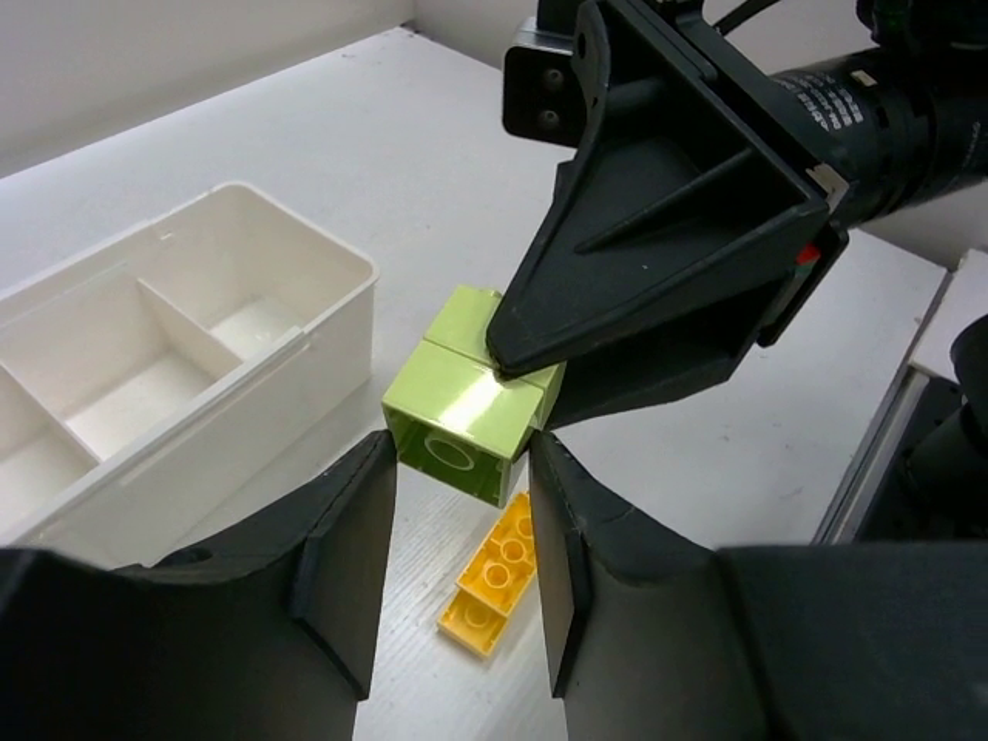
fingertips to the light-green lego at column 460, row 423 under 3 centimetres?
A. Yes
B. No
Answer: A
